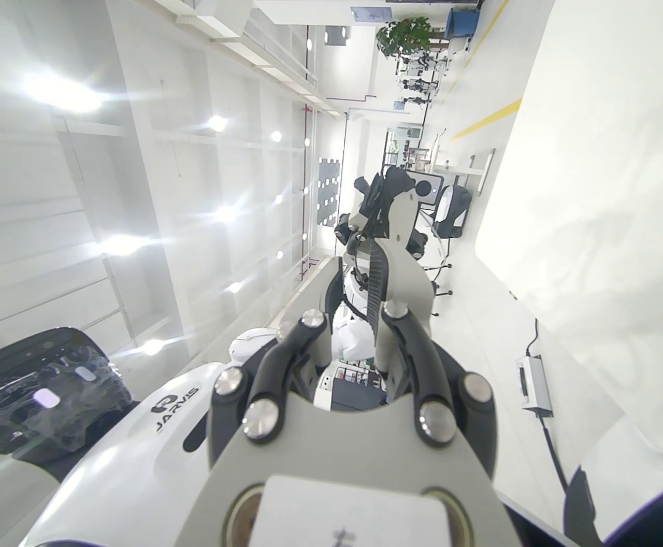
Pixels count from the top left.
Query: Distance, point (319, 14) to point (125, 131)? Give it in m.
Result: 3.88 m
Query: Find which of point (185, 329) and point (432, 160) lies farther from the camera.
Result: point (185, 329)
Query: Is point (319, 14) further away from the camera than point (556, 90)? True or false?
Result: true
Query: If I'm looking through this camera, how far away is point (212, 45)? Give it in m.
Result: 4.57 m
